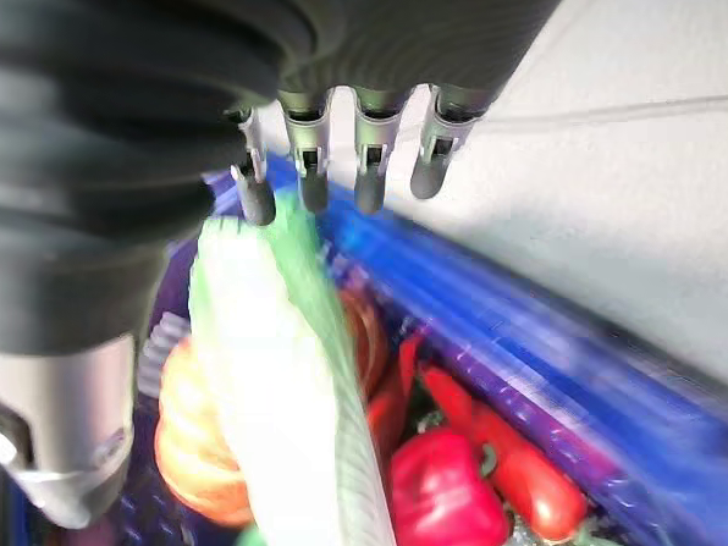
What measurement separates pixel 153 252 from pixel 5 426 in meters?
0.037

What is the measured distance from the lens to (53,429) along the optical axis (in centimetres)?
5.9

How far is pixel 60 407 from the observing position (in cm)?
5.8

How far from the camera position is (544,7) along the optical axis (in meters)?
0.075

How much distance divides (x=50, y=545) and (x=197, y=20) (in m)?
0.357

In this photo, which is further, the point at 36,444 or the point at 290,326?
the point at 290,326

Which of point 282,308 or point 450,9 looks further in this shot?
point 282,308

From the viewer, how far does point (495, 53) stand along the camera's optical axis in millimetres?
85

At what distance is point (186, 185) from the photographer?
0.062 meters

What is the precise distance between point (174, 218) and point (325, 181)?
12.8 centimetres

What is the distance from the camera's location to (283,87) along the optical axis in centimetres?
8.9

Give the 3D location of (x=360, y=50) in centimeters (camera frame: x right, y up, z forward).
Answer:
(-0.1, 4.2, 7.6)

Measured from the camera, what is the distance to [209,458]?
296 millimetres

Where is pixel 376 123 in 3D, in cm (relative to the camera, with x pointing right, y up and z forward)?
(0.5, 5.8, 15.6)

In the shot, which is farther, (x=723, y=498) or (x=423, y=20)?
(x=723, y=498)

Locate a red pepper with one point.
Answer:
[434, 492]

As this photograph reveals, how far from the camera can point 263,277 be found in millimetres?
222

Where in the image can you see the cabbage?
(287, 402)

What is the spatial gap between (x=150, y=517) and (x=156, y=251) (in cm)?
36.0
